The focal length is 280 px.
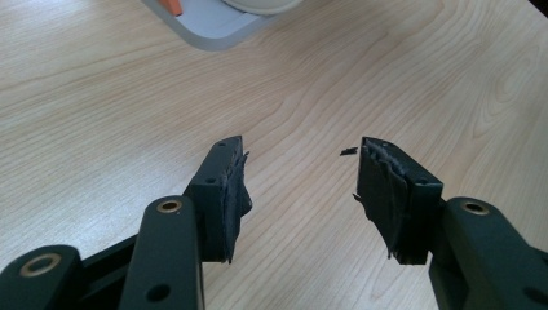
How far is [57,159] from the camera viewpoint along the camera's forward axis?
0.141 m

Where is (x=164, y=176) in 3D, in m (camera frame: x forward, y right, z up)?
(0.155, -0.060, -0.012)

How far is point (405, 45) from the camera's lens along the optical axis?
280 millimetres

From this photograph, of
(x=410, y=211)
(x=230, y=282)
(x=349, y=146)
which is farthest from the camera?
(x=349, y=146)

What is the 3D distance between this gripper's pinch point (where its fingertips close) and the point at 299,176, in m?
0.069

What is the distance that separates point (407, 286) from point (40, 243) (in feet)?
0.659

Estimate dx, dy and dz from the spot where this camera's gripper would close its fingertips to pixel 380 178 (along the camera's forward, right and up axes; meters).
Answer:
(-0.025, 0.024, 0.000)

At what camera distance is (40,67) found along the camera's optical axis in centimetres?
15.6

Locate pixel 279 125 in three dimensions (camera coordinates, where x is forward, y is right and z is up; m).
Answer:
(0.192, 0.004, 0.020)

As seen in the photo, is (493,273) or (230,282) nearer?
(493,273)

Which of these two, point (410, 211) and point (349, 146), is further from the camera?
point (349, 146)

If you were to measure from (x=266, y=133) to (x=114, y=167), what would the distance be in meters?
0.091

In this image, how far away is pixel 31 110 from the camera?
0.146m

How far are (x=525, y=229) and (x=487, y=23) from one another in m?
0.273

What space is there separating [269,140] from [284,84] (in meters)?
0.050

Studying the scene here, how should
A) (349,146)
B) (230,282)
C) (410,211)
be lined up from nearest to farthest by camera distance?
1. (410,211)
2. (230,282)
3. (349,146)

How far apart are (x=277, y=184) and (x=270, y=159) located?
0.054 feet

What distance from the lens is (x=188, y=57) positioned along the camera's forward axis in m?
0.191

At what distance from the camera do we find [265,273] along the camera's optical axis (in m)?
0.152

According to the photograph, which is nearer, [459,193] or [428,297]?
[428,297]

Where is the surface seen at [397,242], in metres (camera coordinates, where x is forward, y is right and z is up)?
(0.079, 0.035, -0.025)

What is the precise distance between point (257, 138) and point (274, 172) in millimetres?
25

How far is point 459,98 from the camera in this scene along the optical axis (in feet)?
0.897

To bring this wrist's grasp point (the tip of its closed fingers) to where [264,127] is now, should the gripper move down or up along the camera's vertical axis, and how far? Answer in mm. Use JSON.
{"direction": "up", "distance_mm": 26}

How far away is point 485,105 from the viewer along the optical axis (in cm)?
28.4

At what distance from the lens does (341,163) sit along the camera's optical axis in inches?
7.75

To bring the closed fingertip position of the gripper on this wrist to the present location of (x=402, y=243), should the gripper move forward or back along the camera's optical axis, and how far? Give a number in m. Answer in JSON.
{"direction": "back", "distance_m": 0.035}
